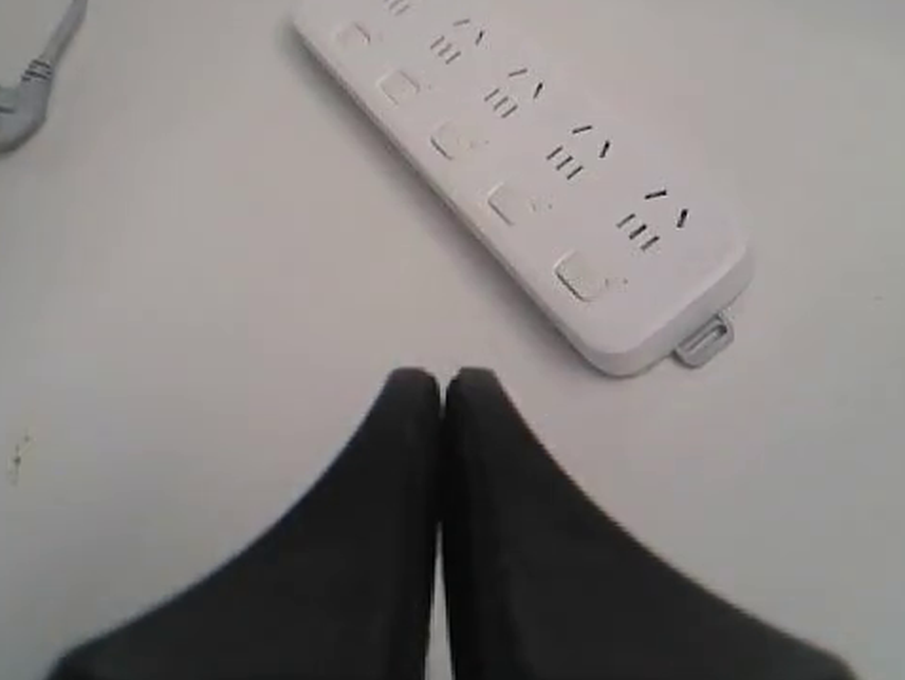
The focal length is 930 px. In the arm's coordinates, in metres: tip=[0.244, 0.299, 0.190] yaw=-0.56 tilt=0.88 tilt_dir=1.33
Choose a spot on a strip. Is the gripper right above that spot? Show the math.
Strip: at (517, 149)
Going straight down, the gripper lands at: (653, 608)
Error right in the image ≈ -0.031 m
Error up in the image ≈ 0.159 m
Image right, in the arm's axes = (cos(yaw), sin(yaw)) = (cos(-0.56), sin(-0.56)) = (0.847, -0.531)
Image up, in the arm's axes = (-sin(yaw), cos(yaw)) = (0.531, 0.847)
Move = error right × image right + error up × image up = -0.031 × (0.847, -0.531) + 0.159 × (0.531, 0.847) = (0.058, 0.151) m
Goal = tip + move = (0.244, 0.299) + (0.058, 0.151) = (0.302, 0.450) m
Length of the move = √(0.058² + 0.151²) = 0.162 m
Lined up (within 0.02 m)? 0.162 ≥ 0.02, so no
